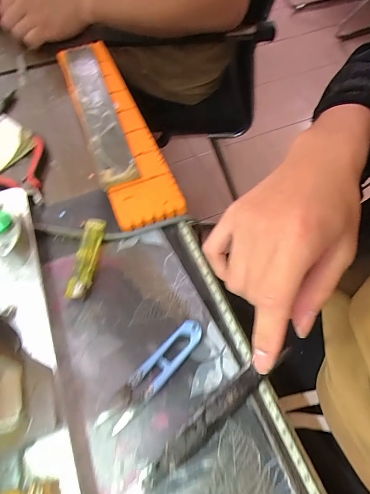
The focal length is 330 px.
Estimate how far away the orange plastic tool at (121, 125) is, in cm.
41.0
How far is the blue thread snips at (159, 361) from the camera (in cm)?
26.1
